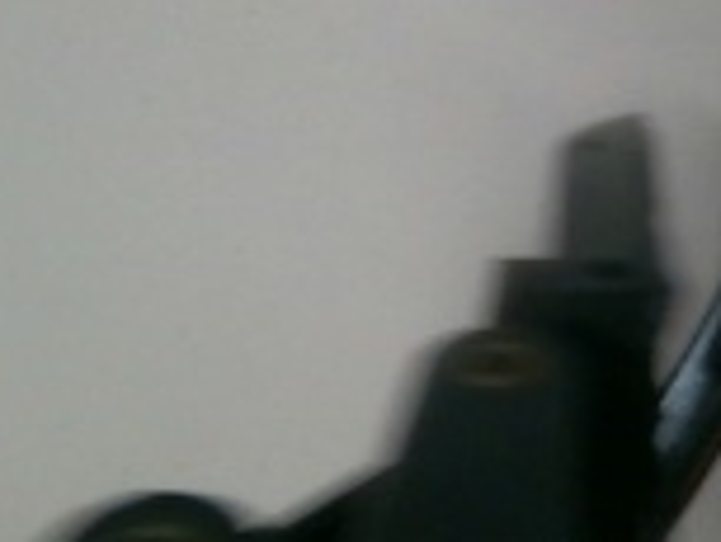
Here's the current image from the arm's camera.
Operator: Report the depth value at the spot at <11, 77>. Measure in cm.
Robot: Its depth is about 17.6 centimeters.
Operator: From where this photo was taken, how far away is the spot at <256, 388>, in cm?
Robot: 14.7 centimeters from the camera.
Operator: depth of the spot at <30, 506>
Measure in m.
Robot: About 0.158 meters from the camera.
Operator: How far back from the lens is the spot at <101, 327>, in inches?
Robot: Estimated at 6.3 inches.
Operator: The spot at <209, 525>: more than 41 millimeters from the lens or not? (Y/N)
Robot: Y
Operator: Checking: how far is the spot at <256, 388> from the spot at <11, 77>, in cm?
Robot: The distance is about 6.9 centimeters.
